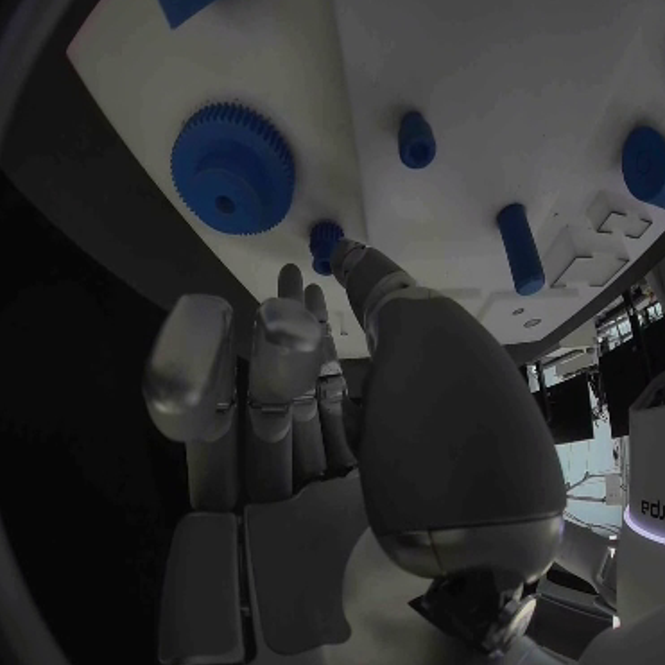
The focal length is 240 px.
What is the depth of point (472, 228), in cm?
12.2
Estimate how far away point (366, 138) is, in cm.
8.1
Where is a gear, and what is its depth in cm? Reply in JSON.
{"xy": [228, 162], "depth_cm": 7.8}
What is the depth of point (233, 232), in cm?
11.0
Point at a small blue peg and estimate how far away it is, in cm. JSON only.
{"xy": [323, 237], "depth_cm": 13.2}
